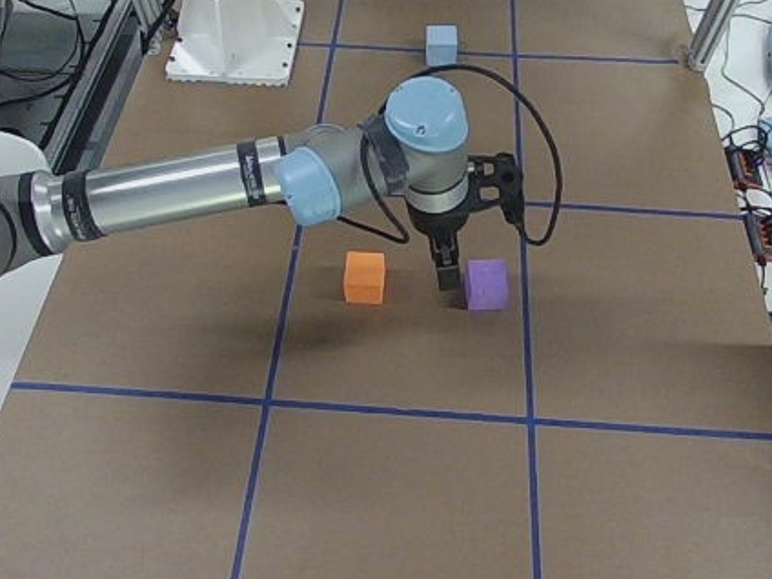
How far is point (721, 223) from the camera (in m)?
1.208
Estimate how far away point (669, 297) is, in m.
1.121
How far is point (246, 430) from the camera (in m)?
0.997
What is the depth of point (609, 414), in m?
1.009
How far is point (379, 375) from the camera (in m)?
1.044
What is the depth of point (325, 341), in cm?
107.6
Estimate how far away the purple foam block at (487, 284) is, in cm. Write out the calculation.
Edges: (487, 259), (487, 310)
Real span: about 8.5 cm
Span in the image = 310 - 259 = 51 px
Focal length: about 670 px
Distance = focal length * real span / span in the image = 670 * 8.5 / 51 = 111.7 cm
